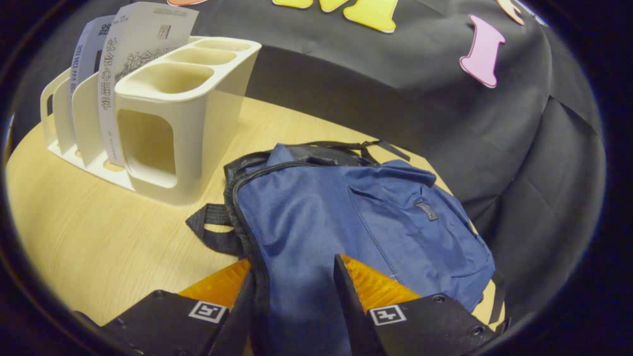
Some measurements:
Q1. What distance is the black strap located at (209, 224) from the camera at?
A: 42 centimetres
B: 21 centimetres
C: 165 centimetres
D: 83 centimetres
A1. B

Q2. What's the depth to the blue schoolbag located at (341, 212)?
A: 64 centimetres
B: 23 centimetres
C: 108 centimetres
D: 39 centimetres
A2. B

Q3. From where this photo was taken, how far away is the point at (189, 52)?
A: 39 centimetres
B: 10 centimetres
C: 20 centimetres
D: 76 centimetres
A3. C

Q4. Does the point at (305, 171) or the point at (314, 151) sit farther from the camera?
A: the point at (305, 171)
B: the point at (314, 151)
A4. B

